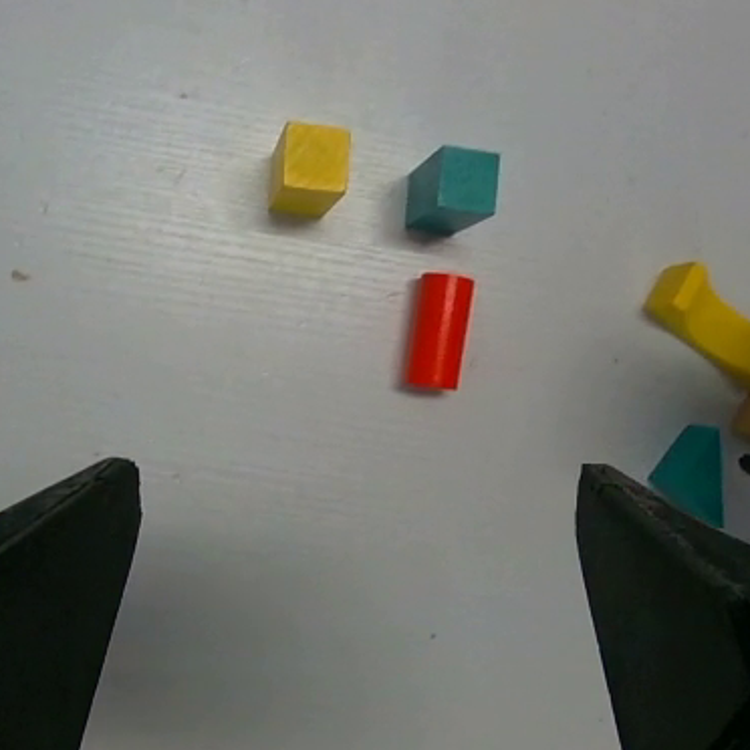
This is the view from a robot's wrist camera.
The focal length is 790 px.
If the teal block at (686,478) and the red cylinder at (444,293) were both pushed leftward across the camera's view, which of the teal block at (686,478) or the red cylinder at (444,293) would be in the lead?
the red cylinder
If the image is covered over from the top downward, is the teal block at (686,478) hidden before the red cylinder at (444,293)?
no
Tallying items from right to left across the image, does the teal block at (686,478) get tallied before the teal cube at (452,186)?
yes
Going from the bottom of the image toward the top, which do you get to later: the teal cube at (452,186) or the teal block at (686,478)?
the teal cube
